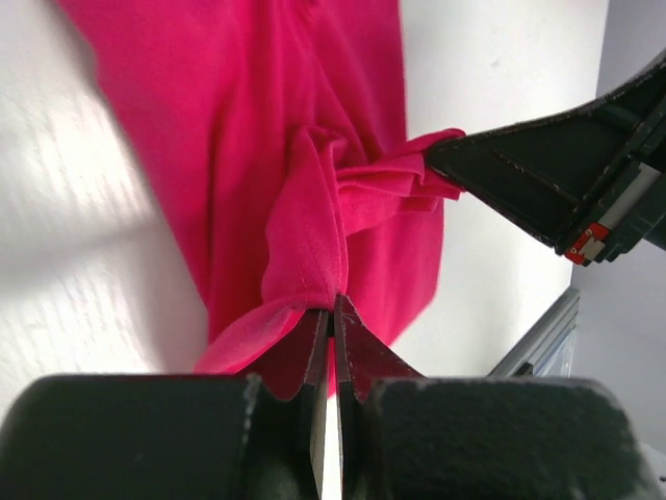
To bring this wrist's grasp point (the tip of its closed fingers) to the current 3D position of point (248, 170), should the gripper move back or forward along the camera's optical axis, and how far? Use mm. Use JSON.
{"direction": "forward", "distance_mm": 36}

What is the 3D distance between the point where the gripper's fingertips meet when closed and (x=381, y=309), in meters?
0.112

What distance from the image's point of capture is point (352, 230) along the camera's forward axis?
224 mm

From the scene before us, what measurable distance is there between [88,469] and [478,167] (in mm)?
215

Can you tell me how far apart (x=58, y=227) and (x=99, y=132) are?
0.127 ft

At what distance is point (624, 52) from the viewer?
1.669 ft

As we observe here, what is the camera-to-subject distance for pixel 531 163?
0.196 metres

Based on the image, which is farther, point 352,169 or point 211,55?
point 352,169

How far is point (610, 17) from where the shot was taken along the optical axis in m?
0.504

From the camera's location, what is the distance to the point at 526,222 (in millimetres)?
201

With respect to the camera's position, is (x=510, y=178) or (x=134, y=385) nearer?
(x=134, y=385)

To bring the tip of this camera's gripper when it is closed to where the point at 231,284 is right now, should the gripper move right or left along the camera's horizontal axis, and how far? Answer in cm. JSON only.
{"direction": "left", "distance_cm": 4.2}

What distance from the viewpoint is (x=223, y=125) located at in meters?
0.173

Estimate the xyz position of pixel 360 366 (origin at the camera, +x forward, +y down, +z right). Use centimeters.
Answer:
(8.3, 2.1, 0.7)

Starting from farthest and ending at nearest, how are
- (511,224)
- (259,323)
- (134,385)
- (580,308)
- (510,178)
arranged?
(580,308) > (511,224) > (510,178) > (259,323) > (134,385)

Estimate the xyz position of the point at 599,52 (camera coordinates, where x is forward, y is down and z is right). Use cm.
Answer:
(51.0, -26.7, 35.2)

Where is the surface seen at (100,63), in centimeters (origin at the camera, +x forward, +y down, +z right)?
(14.3, -7.0, -7.8)

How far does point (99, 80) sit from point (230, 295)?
0.327 feet

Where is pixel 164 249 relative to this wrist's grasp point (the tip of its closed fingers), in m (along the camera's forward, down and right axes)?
(0.033, -0.022, -0.070)

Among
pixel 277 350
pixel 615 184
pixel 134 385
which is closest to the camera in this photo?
pixel 134 385

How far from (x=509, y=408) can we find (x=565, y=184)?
0.631 ft

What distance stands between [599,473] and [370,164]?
0.717 feet

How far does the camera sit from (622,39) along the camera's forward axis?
505 mm

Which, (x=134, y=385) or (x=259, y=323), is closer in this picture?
(x=134, y=385)

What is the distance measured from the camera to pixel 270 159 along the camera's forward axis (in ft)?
0.621

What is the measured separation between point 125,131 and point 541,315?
59.2 centimetres

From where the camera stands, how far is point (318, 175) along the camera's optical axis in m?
0.175
